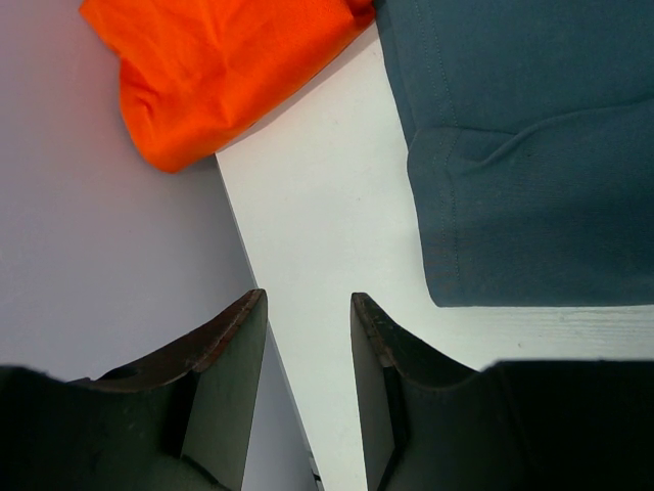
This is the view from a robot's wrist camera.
Figure out whether the orange cloth at (207, 65) lies left or right of the hand.
left
Along the direction of approach, how far does the orange cloth at (207, 65) lie ahead of the tips?
204 millimeters
